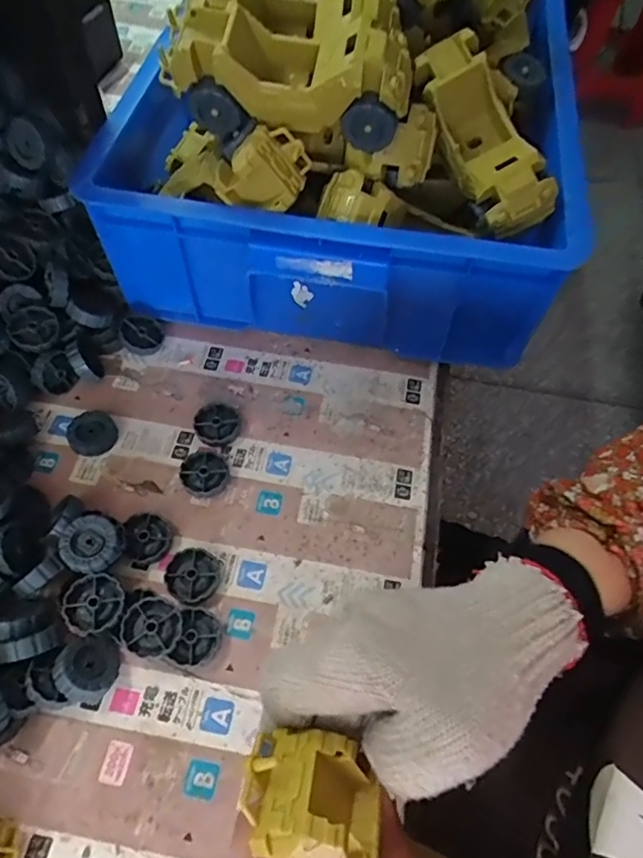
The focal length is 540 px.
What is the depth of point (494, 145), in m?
0.38
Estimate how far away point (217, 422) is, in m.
0.46
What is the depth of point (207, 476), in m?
0.44
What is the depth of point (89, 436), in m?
0.45
